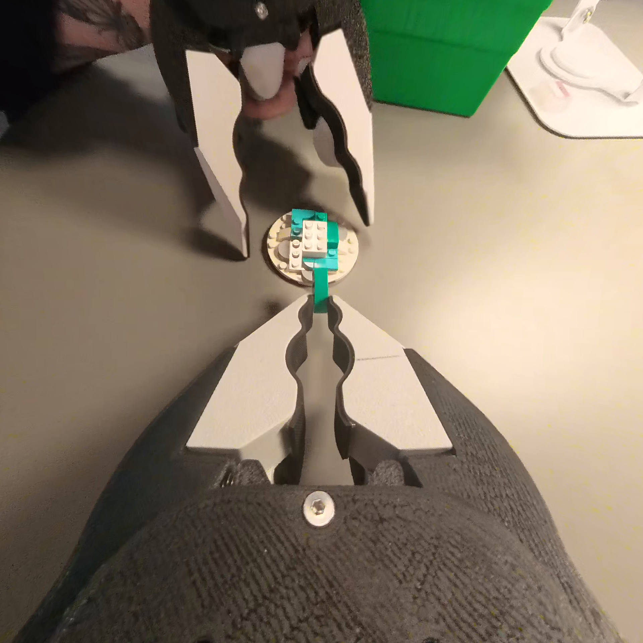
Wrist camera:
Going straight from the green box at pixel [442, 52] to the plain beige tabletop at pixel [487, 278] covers 189 millimetres.
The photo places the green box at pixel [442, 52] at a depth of 218 millimetres.
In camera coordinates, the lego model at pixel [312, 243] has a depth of 173 millimetres.
